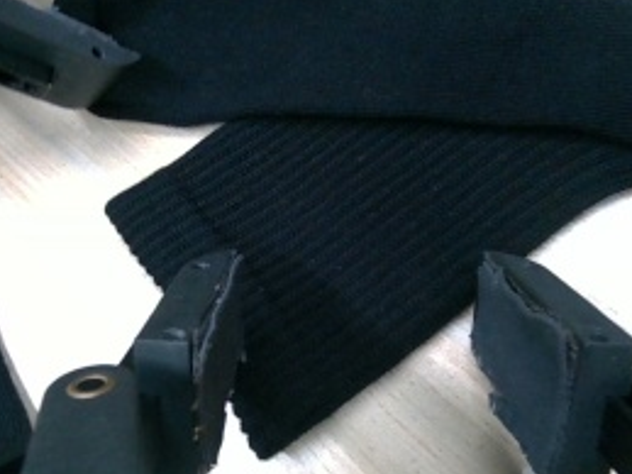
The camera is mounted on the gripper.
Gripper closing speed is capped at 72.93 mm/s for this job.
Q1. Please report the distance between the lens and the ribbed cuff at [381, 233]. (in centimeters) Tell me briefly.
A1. The ribbed cuff at [381, 233] sits about 10.3 centimetres away.

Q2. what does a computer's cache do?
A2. It keeps frequently used data somewhere quick to reach so it doesn't have to be fetched from slower storage each time.

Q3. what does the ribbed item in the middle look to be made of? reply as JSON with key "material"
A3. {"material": "knitted fabric"}

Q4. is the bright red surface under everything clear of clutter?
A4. The surface isn't red, it's a pale whitish one with some light brown streaks.

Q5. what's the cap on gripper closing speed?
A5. The gripper closing speed is capped at 72.93 mm/s.

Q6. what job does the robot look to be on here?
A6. Handling dark knitted fabric

